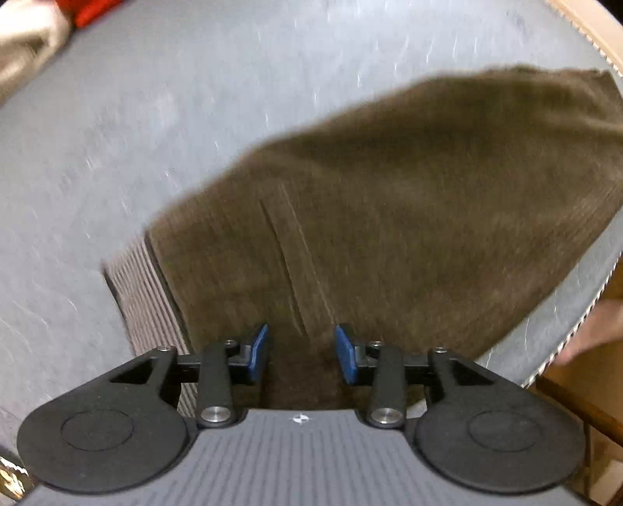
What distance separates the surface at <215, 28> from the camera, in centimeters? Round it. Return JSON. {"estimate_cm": 26}
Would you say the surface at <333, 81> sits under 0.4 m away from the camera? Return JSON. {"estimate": true}
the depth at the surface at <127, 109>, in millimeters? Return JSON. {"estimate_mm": 239}
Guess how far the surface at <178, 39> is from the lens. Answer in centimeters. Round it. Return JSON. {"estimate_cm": 26}
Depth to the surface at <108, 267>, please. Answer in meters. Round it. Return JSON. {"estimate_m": 0.20}
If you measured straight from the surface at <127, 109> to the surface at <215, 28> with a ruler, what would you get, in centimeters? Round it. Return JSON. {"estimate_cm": 15}
